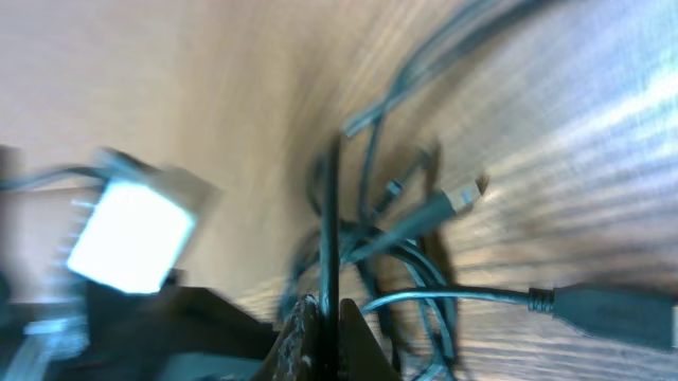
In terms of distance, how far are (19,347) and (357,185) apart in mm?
178

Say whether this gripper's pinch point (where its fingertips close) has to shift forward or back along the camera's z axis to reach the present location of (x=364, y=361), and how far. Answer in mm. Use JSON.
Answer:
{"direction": "back", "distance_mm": 34}

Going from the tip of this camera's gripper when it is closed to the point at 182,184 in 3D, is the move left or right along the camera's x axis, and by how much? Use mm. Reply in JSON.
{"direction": "left", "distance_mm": 61}

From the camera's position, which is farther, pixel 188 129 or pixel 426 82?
pixel 188 129

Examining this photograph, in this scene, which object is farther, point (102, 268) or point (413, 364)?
point (413, 364)

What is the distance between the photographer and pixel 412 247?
0.584 ft

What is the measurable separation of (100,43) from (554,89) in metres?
0.54

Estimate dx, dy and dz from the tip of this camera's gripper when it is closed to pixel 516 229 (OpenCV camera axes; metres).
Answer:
(0.075, -0.018, 0.046)

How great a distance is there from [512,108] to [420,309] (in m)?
0.11

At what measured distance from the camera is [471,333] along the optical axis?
0.548ft

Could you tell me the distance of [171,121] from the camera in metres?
0.66

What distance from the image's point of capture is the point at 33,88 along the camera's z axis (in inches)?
19.35

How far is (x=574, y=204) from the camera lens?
0.400 ft

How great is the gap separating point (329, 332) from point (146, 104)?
2.097 feet

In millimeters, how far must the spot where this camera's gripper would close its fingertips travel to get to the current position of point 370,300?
125

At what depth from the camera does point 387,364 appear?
0.198 ft

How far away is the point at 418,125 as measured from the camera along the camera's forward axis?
175mm

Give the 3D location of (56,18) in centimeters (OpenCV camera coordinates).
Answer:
(-33.4, -20.4, 40.8)

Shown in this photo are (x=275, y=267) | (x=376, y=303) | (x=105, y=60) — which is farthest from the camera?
(x=105, y=60)

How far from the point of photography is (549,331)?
136 mm

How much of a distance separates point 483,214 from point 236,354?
0.405 ft

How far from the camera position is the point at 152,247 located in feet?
0.43

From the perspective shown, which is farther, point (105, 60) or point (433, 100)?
point (105, 60)

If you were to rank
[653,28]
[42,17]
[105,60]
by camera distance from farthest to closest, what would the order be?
[105,60], [42,17], [653,28]

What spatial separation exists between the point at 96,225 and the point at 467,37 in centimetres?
16.7

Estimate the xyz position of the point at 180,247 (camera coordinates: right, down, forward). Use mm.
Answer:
(-61, 23, 134)

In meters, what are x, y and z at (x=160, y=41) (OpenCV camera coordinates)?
(-0.248, -0.208, 0.482)
